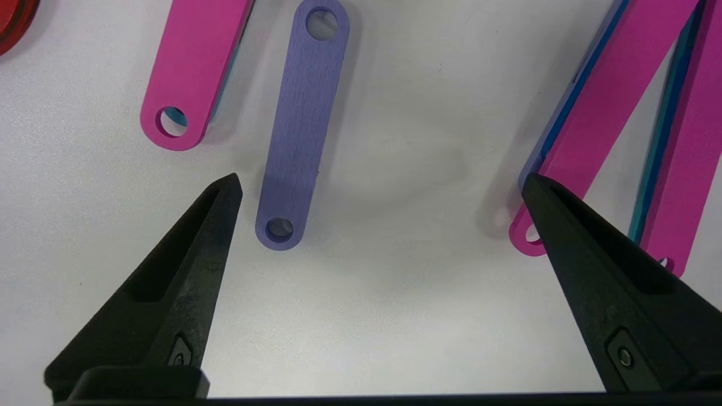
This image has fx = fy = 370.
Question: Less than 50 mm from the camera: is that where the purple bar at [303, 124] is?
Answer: No.

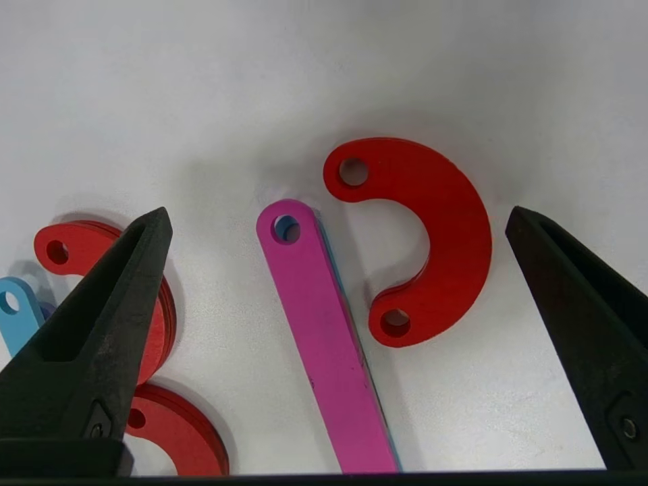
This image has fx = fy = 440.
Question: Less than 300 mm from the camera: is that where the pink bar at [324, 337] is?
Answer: Yes.

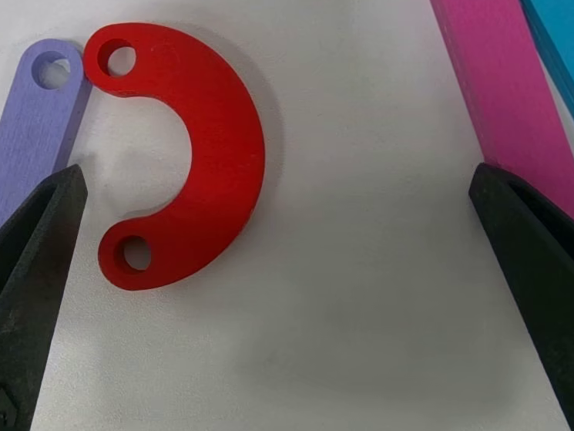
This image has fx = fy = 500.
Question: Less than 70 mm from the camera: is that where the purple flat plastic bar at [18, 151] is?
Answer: No.

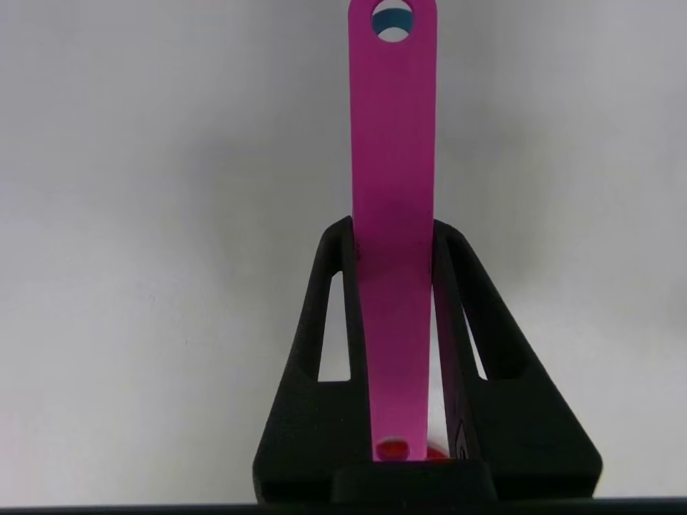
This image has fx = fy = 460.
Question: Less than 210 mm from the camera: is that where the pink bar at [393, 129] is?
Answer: Yes.

